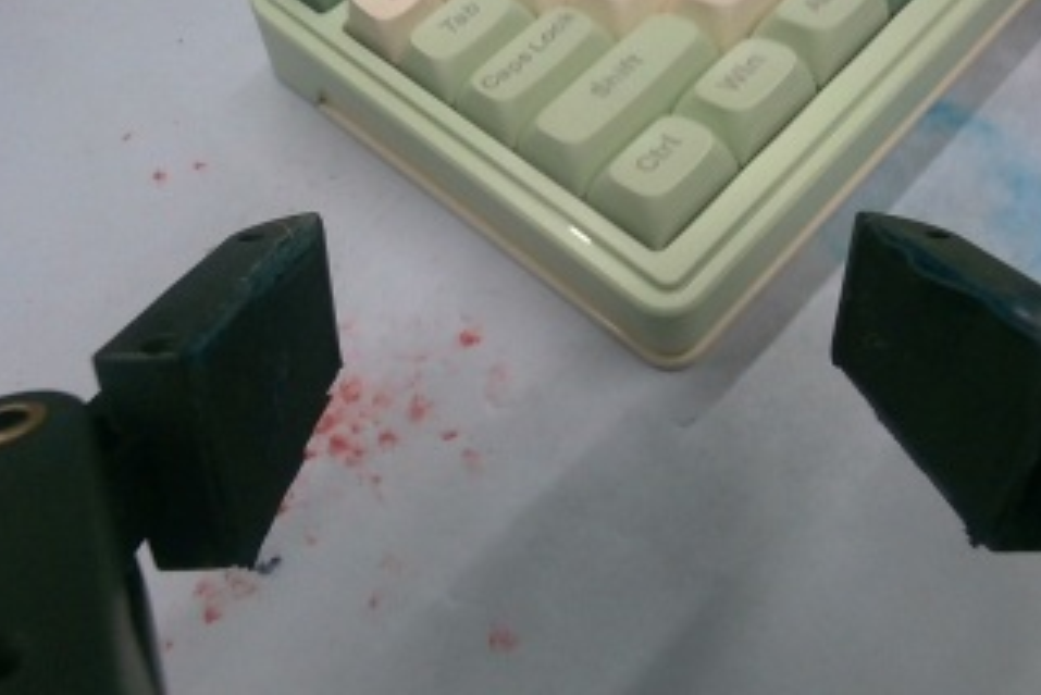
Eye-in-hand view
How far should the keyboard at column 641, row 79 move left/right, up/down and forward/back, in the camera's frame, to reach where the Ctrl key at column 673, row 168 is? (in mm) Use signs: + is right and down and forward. 4, 19, -10
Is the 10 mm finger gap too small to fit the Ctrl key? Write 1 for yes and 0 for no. 1
